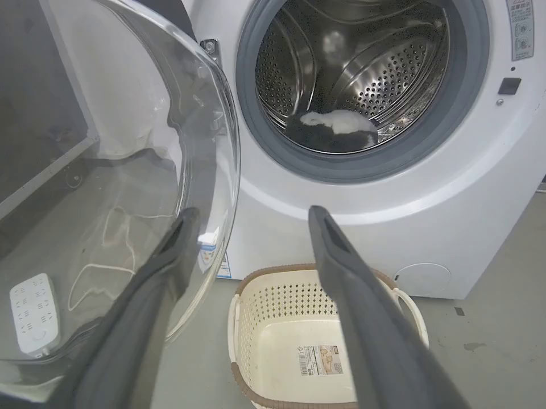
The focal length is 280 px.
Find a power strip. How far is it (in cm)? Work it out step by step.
Location: (35, 312)
Endpoints: (13, 318), (56, 310)
Span in pixels = √((56 − 13)² + (318 − 310)²) = 44 px
True span ≈ 10.4 cm
Distance = focal length × true span / span in pixels = 280 × 10.4 / 44 = 66.2 cm
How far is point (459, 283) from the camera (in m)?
0.563
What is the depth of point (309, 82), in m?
0.757
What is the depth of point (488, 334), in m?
0.560
